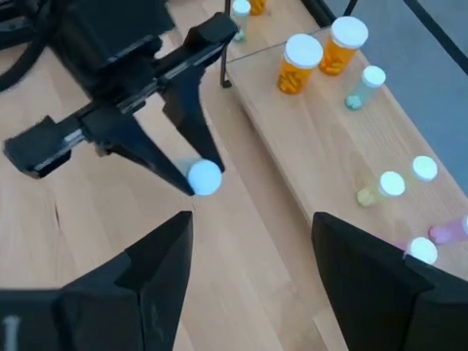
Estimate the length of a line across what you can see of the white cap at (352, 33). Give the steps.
Actual size ≈ 4.4 cm
Edge pixels: (332, 29), (367, 36)
Size in the image = sqrt((367 - 332)^2 + (36 - 29)^2) = 36 px
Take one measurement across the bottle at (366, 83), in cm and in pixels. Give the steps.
Actual size ≈ 6.4 cm
Edge pixels: (347, 106), (380, 68)
Size in the image = sqrt((380 - 347)^2 + (106 - 68)^2) = 50 px
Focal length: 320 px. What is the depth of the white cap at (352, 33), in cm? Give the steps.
Depth = focal length * actual size / size in the image = 320 * 4.4 / 36 = 39.1 cm
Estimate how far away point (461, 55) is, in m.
1.627
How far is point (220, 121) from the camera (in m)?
0.461
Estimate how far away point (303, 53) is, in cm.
37.0
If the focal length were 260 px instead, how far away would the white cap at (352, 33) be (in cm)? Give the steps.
Depth = focal length * actual size / size in the image = 260 * 4.4 / 36 = 31.8 cm
